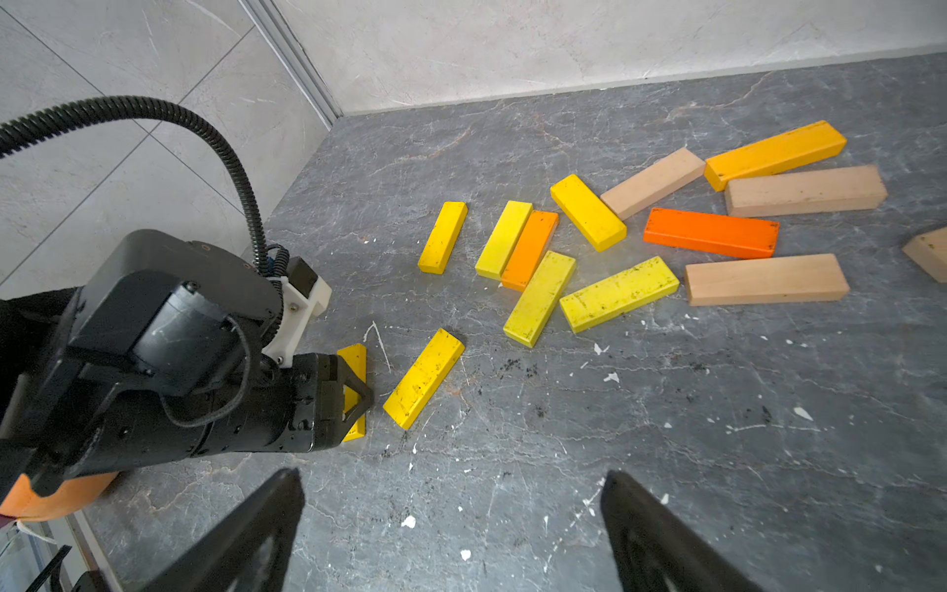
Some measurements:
Question: How much does the wrist need to advance for the fingertips to be even with the yellow building block at (590,214) in mm?
Answer: About 267 mm.

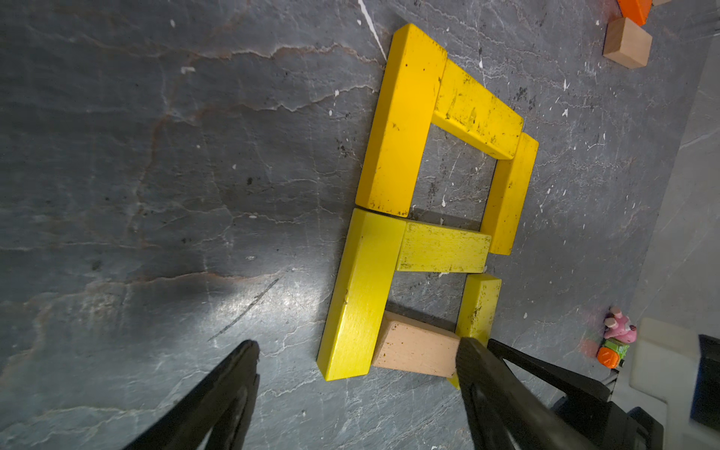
Question: How much does the wrist need to advance for the fingertips to be even with the crosswise yellow block at (513,172) in mm?
Answer: About 125 mm.

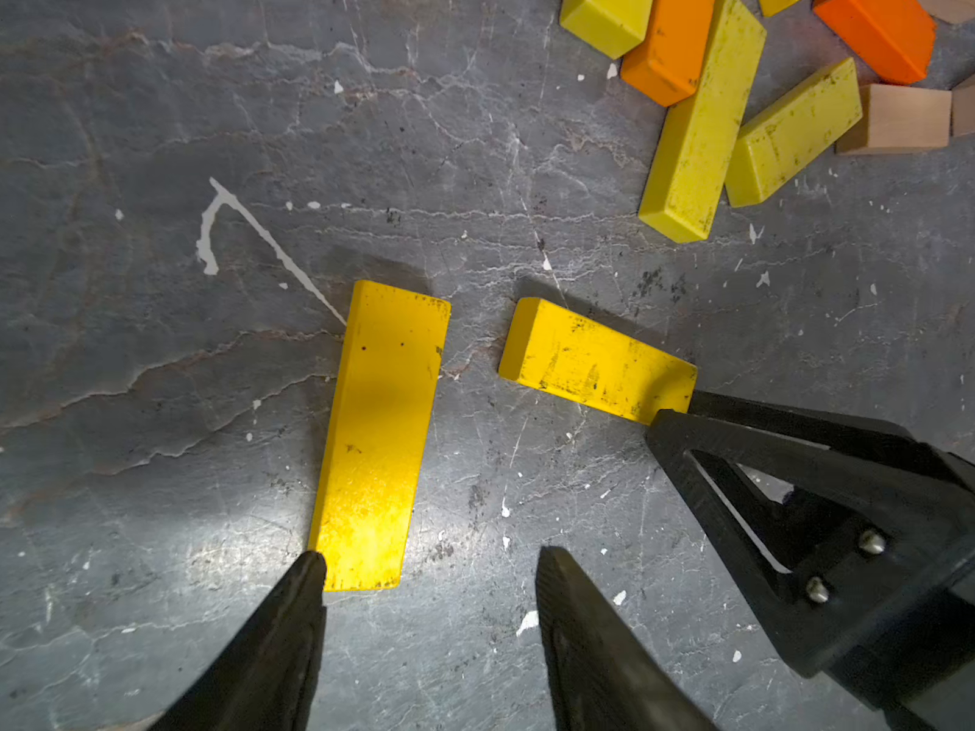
Question: How much does the wrist need to advance for the fingertips to be even with the yellow building block at (699,133) in mm?
Answer: About 124 mm.

